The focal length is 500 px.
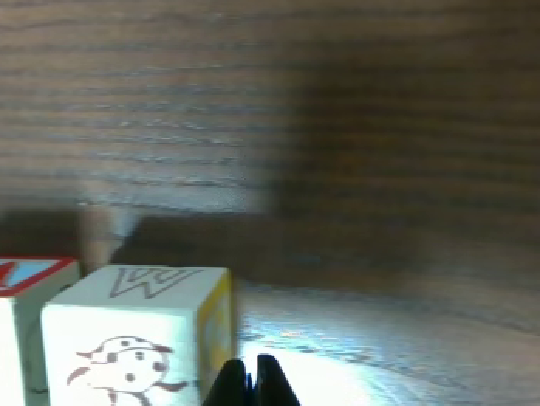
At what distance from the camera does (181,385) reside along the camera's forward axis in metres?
0.091

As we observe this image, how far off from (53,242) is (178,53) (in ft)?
0.183

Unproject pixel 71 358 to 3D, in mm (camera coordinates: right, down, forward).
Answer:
(-38, 30, 93)

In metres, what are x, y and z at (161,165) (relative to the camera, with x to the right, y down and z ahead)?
(-0.025, -0.009, 0.116)

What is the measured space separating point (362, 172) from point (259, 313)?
41mm

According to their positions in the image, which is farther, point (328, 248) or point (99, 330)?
point (328, 248)

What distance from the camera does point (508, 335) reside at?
0.112m

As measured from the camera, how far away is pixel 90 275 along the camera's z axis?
11.1 cm

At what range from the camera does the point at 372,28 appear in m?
0.106

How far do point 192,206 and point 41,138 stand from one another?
0.041 m

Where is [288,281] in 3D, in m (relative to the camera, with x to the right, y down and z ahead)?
(0.004, 0.018, 0.116)

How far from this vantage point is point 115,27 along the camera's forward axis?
11.2 cm

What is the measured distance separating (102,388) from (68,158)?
0.180ft

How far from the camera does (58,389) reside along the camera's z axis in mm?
94

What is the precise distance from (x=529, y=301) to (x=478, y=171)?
31 millimetres

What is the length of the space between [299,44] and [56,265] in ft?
0.245

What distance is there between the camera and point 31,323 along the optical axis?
10.0cm

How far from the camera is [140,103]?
0.114m

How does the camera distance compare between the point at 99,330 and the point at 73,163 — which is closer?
the point at 99,330

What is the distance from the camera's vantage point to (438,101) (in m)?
0.106
